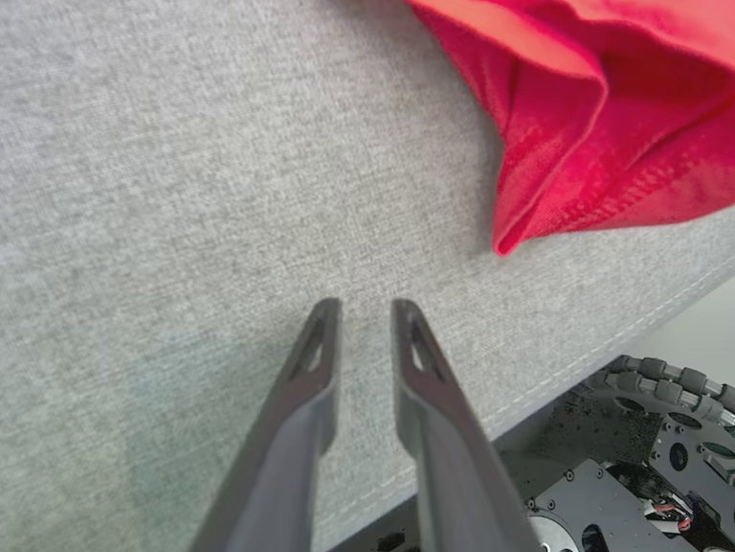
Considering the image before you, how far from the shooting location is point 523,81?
11.8 centimetres

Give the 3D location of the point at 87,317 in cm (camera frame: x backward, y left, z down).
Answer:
(-9.0, 5.6, 0.8)

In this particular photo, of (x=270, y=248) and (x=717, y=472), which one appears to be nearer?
(x=270, y=248)

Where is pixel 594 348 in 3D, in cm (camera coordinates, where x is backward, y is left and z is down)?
(-15.9, -7.7, 2.5)

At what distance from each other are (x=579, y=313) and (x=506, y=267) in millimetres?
35

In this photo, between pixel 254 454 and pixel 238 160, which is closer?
pixel 254 454

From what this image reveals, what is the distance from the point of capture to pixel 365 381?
0.118 metres

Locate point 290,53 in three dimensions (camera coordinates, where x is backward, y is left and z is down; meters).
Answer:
(-0.110, 0.018, -0.052)

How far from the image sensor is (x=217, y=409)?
0.102 meters

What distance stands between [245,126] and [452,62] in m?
0.062

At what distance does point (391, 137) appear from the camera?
0.396 feet

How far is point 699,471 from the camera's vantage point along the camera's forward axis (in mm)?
409

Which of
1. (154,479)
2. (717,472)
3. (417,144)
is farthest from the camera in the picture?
(717,472)

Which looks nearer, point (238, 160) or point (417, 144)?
point (238, 160)

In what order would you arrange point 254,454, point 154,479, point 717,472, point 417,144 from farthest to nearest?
1. point 717,472
2. point 417,144
3. point 154,479
4. point 254,454

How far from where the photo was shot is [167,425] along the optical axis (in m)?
0.097

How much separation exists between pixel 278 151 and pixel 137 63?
0.034 meters

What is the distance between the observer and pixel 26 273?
8.6 cm

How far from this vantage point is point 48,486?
0.087 meters

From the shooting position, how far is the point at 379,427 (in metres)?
0.121

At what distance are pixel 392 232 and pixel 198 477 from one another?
7.4cm

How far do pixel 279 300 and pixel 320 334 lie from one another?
0.020 metres
